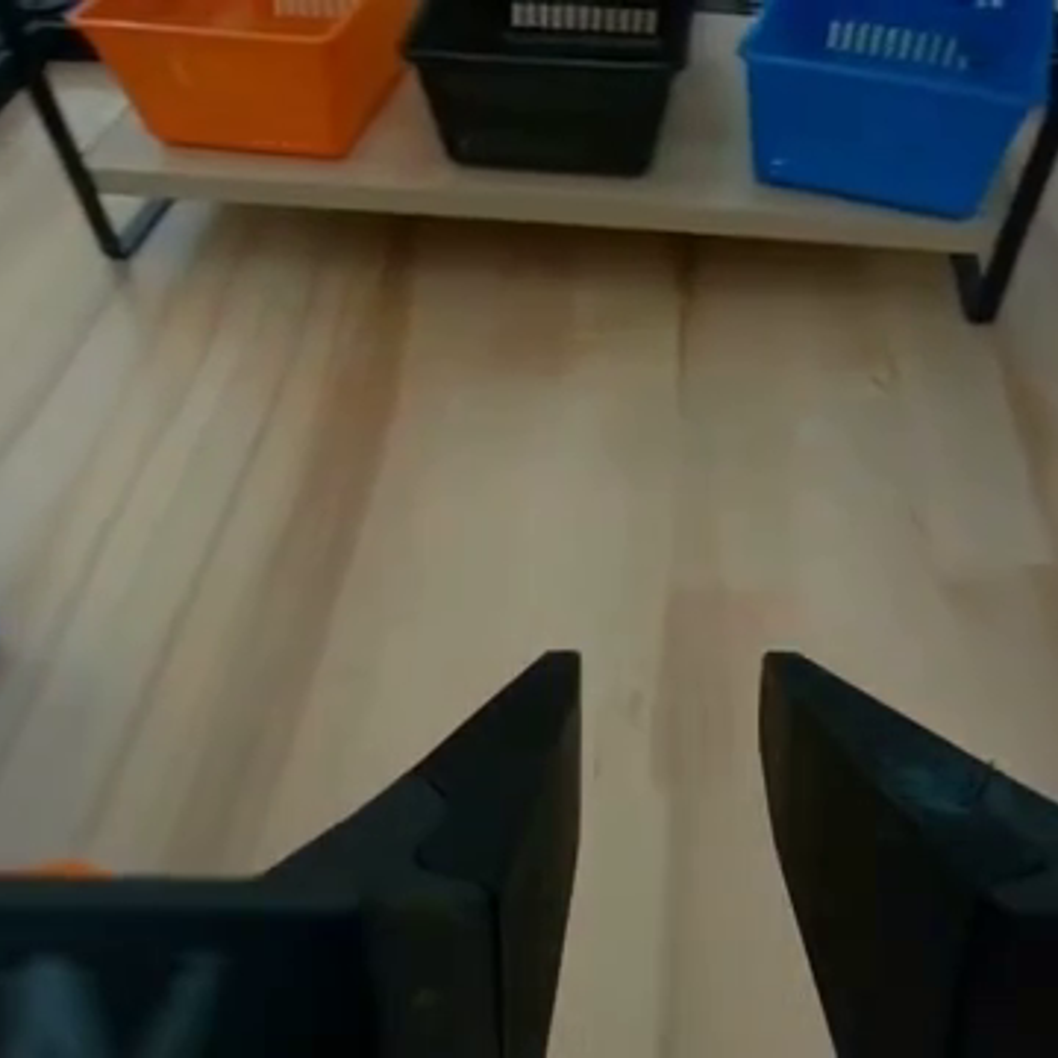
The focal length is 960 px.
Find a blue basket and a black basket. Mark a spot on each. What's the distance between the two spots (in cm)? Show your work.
Blue basket: at (897, 83), depth ≈ 35.0 cm
Black basket: at (545, 72), depth ≈ 36.5 cm
Gap across the image ≈ 13.2 cm
Depth gap = 36.5 − 35.0 = 1.5 cm
Straight-line distance = √(gap across the image² + depth gap²) = √(13.2² + 1.5²) = 13.3 cm
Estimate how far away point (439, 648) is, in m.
0.310
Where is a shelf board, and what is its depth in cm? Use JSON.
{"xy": [700, 195], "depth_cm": 40.3}
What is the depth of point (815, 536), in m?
0.342
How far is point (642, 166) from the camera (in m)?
0.401
